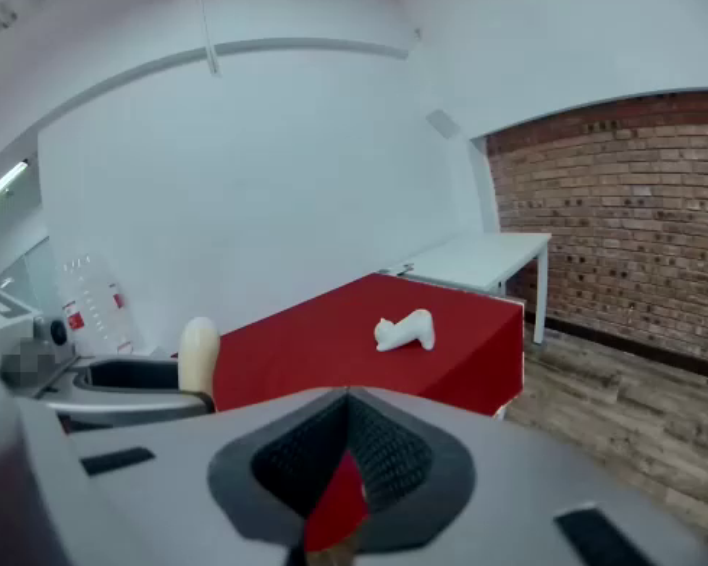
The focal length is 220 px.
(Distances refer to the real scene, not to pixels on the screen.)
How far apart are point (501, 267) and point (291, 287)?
3.289 ft

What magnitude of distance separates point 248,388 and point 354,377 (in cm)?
31.4

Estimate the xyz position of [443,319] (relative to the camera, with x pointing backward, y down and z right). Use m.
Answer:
(-0.655, 0.113, 0.280)

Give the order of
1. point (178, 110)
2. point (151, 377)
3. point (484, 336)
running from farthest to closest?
1. point (178, 110)
2. point (484, 336)
3. point (151, 377)

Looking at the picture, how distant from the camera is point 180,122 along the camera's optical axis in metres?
0.737

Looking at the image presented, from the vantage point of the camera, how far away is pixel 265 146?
94.3 cm

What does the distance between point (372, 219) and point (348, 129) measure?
55.1cm

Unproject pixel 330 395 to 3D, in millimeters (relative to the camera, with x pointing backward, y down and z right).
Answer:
(-97, 54, -11)

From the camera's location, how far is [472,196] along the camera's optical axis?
1.455m

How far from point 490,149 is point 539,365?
5.196 ft

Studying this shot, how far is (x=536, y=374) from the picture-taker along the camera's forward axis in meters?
1.143

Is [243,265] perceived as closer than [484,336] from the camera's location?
No

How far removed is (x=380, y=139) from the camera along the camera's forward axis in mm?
1202

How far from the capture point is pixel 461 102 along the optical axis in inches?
48.40

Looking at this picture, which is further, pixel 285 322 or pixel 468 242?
pixel 468 242

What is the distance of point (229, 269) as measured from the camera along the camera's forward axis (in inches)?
37.96

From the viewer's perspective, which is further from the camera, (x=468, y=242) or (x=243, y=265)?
(x=468, y=242)

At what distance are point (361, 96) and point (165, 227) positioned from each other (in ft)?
4.364

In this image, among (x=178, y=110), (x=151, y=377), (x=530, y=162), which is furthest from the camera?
(x=530, y=162)

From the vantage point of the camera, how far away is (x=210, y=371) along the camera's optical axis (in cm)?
11.7

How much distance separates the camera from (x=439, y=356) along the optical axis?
1.650 feet

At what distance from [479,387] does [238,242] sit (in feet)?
3.610

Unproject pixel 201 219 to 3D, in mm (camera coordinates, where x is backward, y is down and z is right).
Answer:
(-874, -300, -712)
